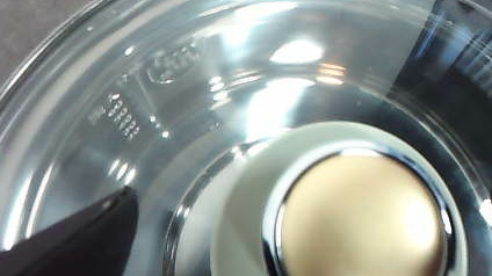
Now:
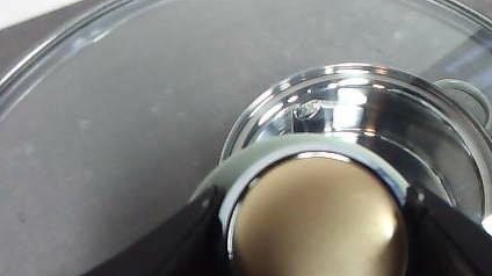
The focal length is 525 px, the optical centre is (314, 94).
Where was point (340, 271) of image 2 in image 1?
moved
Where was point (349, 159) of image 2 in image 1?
moved
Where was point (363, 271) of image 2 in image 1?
moved
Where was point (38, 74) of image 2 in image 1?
out of view
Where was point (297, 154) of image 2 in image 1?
moved
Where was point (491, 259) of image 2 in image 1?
on the gripper
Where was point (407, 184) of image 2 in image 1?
on the gripper
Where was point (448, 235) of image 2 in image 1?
on the gripper
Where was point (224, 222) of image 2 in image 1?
on the gripper
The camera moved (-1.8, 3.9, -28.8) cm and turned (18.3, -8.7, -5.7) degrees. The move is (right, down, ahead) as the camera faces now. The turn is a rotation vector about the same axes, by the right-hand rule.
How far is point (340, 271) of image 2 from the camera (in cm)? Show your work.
Match in image 1: it moved, so can't triangulate
Estimated depth ≈ 10.1 cm
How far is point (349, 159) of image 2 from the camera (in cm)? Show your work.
Match in image 1: it moved, so can't triangulate
Estimated depth ≈ 11.4 cm
